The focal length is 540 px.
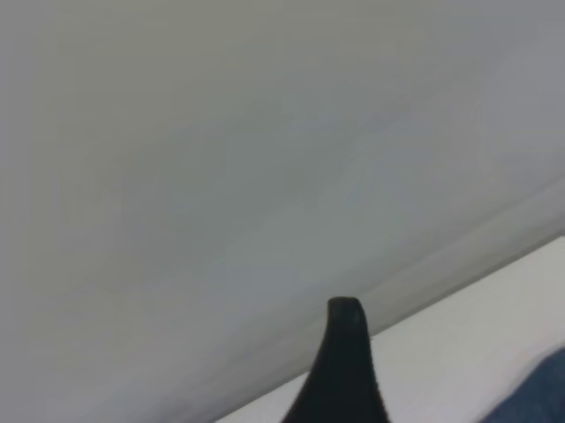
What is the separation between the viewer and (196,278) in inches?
27.38

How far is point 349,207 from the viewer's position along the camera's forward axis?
28.59 inches

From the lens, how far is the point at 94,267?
62.9 centimetres

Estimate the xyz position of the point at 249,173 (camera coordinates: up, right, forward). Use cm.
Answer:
(5.2, -4.6, 63.3)

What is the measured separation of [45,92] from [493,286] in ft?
2.156

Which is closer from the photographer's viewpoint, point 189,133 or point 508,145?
point 189,133

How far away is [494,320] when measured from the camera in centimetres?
78.3

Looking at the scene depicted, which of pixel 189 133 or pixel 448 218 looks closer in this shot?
pixel 189 133

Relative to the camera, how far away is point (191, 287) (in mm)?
702

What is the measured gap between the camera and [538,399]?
677 mm

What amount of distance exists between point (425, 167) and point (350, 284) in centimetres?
21.0

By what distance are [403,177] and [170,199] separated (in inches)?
12.36

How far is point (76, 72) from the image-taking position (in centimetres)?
50.1

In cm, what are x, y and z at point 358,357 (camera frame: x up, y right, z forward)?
(-2.5, 1.3, 9.9)

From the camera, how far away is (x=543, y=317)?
2.501 ft

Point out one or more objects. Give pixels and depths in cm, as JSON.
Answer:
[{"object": "pants", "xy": [547, 396], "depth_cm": 67.5}, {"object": "grey wall", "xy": [266, 133], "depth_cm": 61.0}, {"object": "table", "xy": [459, 352], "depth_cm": 77.0}]

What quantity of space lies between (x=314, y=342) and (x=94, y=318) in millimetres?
344
